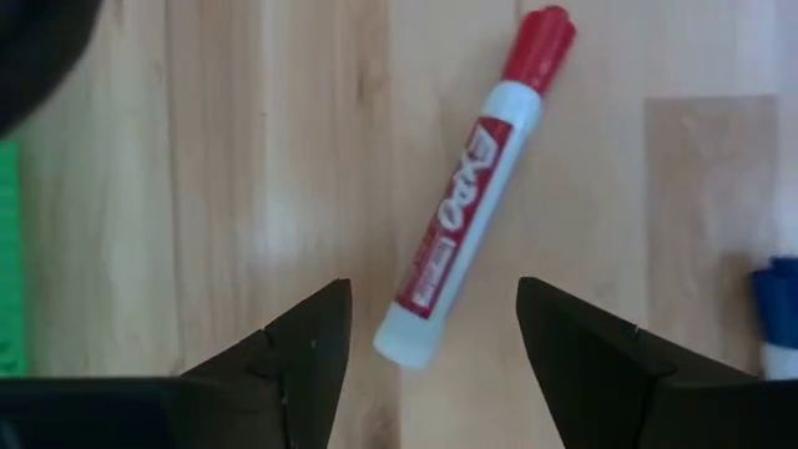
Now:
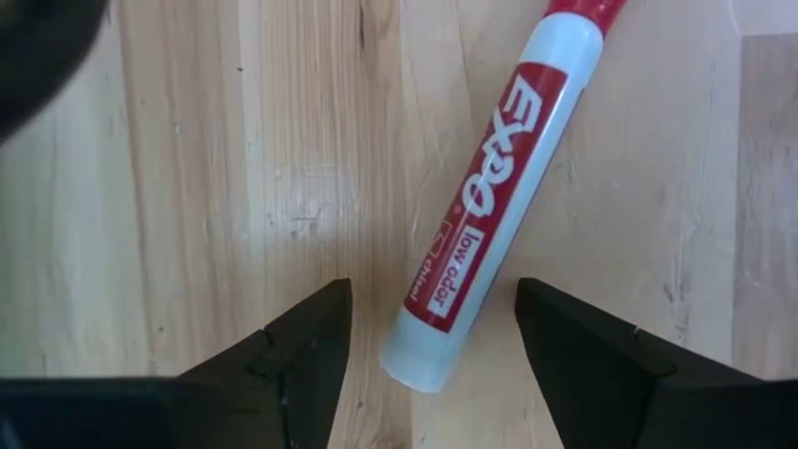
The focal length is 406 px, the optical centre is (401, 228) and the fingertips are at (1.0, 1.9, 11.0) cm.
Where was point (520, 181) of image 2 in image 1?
[479, 202]
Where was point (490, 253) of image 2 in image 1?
[460, 258]
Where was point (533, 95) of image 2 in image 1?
[490, 140]
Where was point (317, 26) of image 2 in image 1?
[326, 85]
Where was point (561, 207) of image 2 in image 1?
[514, 223]
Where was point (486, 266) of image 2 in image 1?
[457, 267]
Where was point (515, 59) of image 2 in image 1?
[477, 111]
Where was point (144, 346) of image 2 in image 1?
[175, 340]
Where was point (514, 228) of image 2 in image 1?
[476, 237]
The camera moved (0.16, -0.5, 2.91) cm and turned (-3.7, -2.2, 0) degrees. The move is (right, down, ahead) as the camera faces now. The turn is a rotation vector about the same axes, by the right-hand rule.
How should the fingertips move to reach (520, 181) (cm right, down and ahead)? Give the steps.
In image 1: (479, 202)
Lens distortion: small
Corrected for the turn = (479, 202) rotated by (3.7, 2.2, 0) degrees = (496, 175)
Shift in x = 496 - 520 = -24 px
Pixels from centre = 496 - 401 = 95 px
Depth = (focal length · move right - pixels from centre · move ahead) / shift = (406 · 0.16 - 95 · 2.91) / (-24) = (64.96 - 276.45) / (-24) = -211.49 / (-24) = 8.8 cm
Right of the camera = (x - centre x) · depth / focal length = (520 - 401) · 8.8 / 406 = 2.6 cm
Down from the camera = (y - centre y) · depth / focal length = (181 - 228) · 8.8 / 406 = -1.0 cm
From the fingertips = (right, down, depth) - fingertips = (2.6, -1.0, 8.8) - (1.0, 1.9, 11.0) = (1.6, -2.9, -2.2) cm
Would the fingertips close on that exact spot? no
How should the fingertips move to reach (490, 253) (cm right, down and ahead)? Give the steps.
In image 1: (460, 258)
Lens distortion: small
Corrected for the turn = (460, 258) rotated by (3.7, 2.2, 0) degrees = (476, 232)
Shift in y = 232 - 253 = -21 px
Pixels from centre = 232 - 228 = 4 px
Depth = (focal length · move down - pixels from centre · move ahead) / shift = (406 · (-0.5) - 4 · 2.91) / (-21) = (-203 - 11.64) / (-21) = -214.64 / (-21) = 10.2 cm
Right of the camera = (x - centre x) · depth / focal length = (490 - 401) · 10.2 / 406 = 2.2 cm
Down from the camera = (y - centre y) · depth / focal length = (253 - 228) · 10.2 / 406 = 0.6 cm
From the fingertips = (right, down, depth) - fingertips = (2.2, 0.6, 10.2) - (1.0, 1.9, 11.0) = (1.2, -1.3, -0.8) cm
Would the fingertips close on that exact spot? maybe
